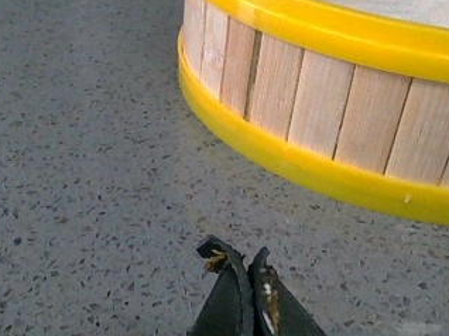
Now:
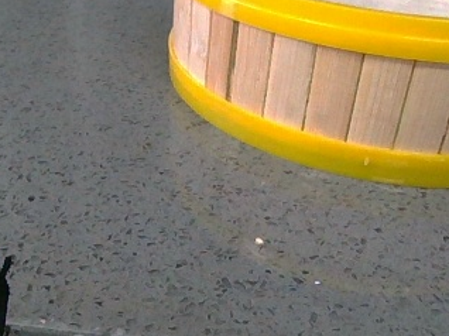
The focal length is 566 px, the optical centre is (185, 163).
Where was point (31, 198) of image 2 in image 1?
[18, 240]
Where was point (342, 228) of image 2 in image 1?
[380, 282]
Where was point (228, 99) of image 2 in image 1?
[246, 118]
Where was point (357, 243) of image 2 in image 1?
[400, 304]
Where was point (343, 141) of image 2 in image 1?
[381, 175]
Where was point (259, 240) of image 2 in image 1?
hidden
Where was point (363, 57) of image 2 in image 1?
[411, 81]
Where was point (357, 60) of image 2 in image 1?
[403, 84]
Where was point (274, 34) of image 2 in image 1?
[304, 49]
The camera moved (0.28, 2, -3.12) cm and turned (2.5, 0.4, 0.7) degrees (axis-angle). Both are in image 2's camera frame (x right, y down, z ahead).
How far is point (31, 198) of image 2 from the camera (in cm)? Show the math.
Match in image 1: (18, 240)
Lens distortion: small
With the camera's turn undone = (18, 240) rotated by (-2.5, -0.4, -0.7) degrees = (14, 268)
Shift in y = 268 - 198 = 70 px
Pixels from centre = 268 - 163 = 105 px
Depth = (focal length * move down - pixels from centre * move ahead) / shift = (566 * 2 - 105 * (-3.12)) / 70 = (1132 - (-327.6)) / 70 = 1459.6 / 70 = 20.9 cm
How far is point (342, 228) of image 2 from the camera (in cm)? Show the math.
Match in image 1: (380, 282)
Lens distortion: small
With the camera's turn undone = (380, 282) rotated by (-2.5, -0.4, -0.7) degrees = (379, 305)
Shift in y = 305 - 228 = 77 px
Pixels from centre = 305 - 163 = 142 px
Depth = (focal length * move down - pixels from centre * move ahead) / shift = (566 * 2 - 142 * (-3.12)) / 77 = (1132 - (-443.04)) / 77 = 1575.04 / 77 = 20.5 cm
